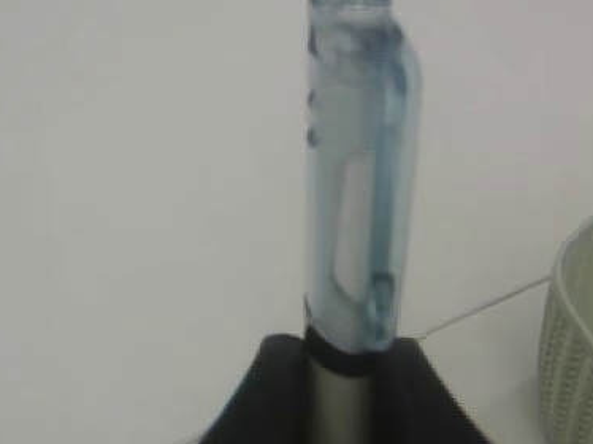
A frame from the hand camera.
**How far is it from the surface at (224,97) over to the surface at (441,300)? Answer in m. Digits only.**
0.192

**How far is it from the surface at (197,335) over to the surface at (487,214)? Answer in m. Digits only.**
0.163

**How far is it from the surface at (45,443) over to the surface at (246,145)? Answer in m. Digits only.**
0.194

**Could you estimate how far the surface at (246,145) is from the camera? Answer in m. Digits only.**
0.444

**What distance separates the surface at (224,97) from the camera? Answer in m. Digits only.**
0.475

